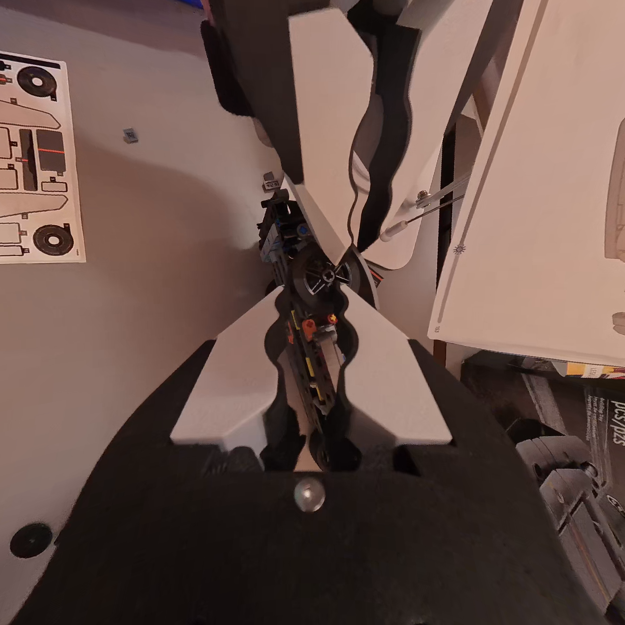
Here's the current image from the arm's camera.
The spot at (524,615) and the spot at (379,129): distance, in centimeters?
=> That's roughly 14.2 cm.
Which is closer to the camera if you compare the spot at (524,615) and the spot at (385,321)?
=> The closer one is the spot at (524,615).
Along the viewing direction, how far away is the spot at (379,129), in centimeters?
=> It's 11.2 cm away.
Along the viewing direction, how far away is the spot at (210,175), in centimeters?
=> That's 24.6 cm.
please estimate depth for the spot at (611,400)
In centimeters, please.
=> The depth is 20.8 cm.
